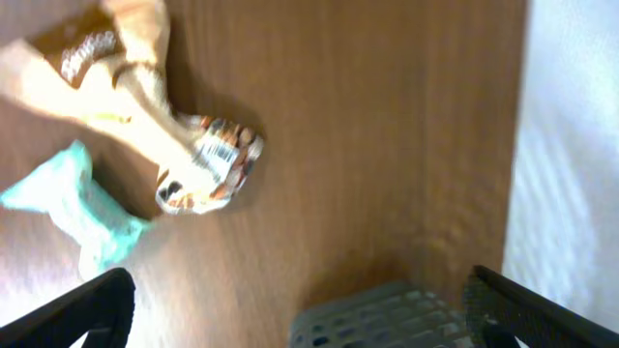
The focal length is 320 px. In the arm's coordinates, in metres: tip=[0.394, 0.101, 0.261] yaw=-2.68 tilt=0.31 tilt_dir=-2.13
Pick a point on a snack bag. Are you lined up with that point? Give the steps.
Snack bag: at (82, 72)
Going straight down, the gripper lands at: (246, 138)
Gap right in the image ≈ -0.133 m
Gap up in the image ≈ 0.064 m
Image right, in the arm's axes = (cos(yaw), sin(yaw)) = (cos(-2.68), sin(-2.68)) = (-0.895, -0.445)
Image up, in the arm's axes = (-sin(yaw), cos(yaw)) = (0.445, -0.895)
Move = gap right × image right + gap up × image up = -0.133 × (-0.895, -0.445) + 0.064 × (0.445, -0.895) = (0.148, 0.002) m
Target = tip + move = (0.394, 0.101) + (0.148, 0.002) = (0.542, 0.103) m
Distance to move = √(0.148² + 0.002²) = 0.148 m
Lined up (within 0.02 m)? 0.148 ≥ 0.02, so no
